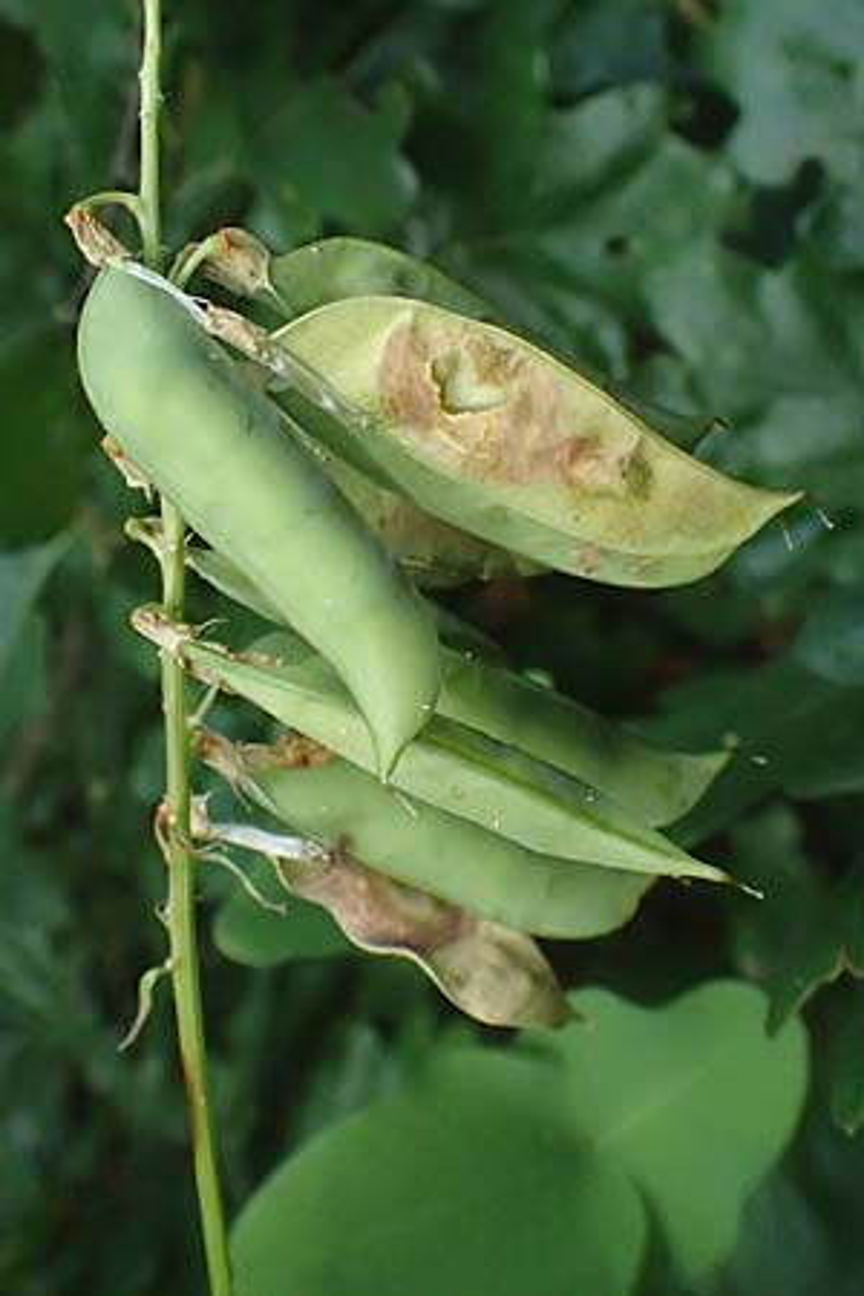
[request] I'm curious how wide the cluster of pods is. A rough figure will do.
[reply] I'd estimate 5 centimetres.
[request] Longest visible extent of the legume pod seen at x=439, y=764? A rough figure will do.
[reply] close to 4 centimetres
